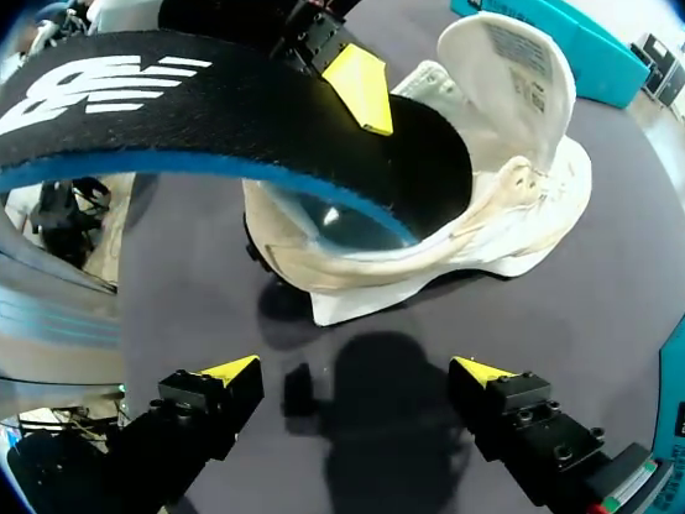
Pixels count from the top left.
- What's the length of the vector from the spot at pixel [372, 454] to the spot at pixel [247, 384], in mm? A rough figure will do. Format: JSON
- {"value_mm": 129}
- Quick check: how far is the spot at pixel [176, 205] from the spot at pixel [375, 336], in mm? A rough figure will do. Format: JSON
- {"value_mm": 254}
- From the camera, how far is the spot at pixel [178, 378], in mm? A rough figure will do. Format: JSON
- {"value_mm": 66}
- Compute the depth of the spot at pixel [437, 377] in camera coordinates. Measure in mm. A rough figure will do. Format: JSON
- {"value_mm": 165}
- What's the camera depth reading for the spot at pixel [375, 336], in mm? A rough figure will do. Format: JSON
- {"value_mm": 181}
